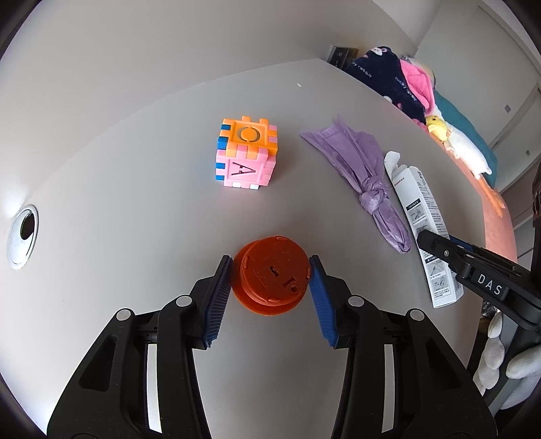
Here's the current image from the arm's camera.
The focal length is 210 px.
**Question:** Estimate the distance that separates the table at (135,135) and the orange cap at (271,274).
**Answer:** About 17.7 centimeters, straight-line.

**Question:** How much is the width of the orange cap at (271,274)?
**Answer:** Roughly 4.0 centimeters.

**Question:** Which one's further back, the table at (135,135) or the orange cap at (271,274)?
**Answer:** The table is the farther one.

